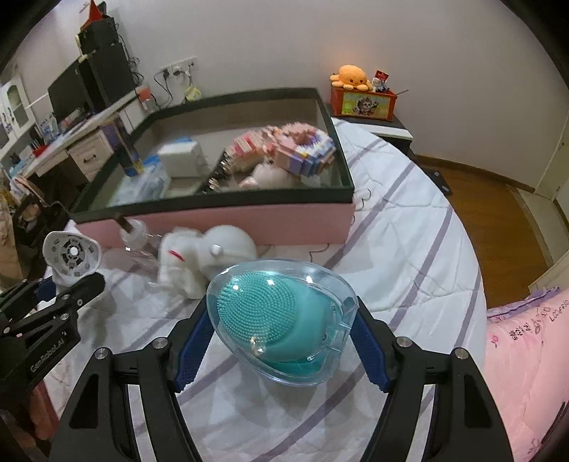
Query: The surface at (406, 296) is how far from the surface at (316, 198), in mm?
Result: Approximately 100 mm
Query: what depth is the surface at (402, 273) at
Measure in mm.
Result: Approximately 153 mm
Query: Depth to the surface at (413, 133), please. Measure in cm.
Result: Approximately 114.7 cm
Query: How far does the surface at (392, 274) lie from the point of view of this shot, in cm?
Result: Approximately 15.4 cm
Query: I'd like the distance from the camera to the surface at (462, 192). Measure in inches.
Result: Approximately 45.3 in
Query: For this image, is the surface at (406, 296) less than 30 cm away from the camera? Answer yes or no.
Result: Yes
